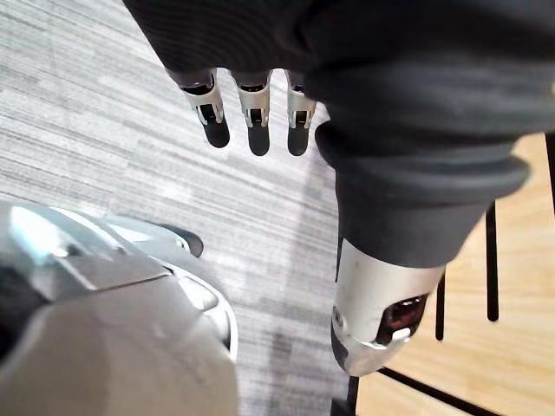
| viewer distance to pixel column 525, row 29 | 3.9 centimeters. |
| distant one of pixel column 347, row 294, pixel column 69, row 367 | Pixel column 69, row 367. |
| nearest to cam (pixel column 138, row 401|pixel column 412, row 291) | Pixel column 412, row 291. |
